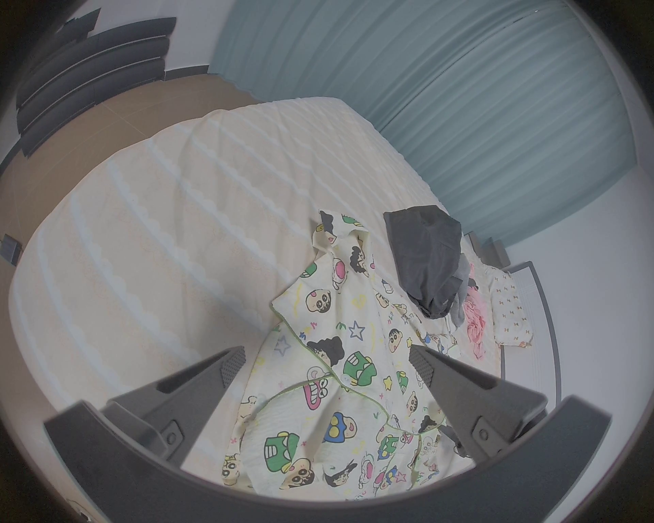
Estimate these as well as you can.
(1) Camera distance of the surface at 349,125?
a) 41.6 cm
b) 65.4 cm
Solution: b
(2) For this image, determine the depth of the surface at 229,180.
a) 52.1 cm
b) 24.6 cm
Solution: b
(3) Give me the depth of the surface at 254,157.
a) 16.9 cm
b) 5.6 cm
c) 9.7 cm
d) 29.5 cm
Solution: d
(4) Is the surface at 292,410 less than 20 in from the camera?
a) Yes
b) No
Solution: a
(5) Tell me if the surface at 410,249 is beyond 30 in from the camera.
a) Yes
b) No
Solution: b
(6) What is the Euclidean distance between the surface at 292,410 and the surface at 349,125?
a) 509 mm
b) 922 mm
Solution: b
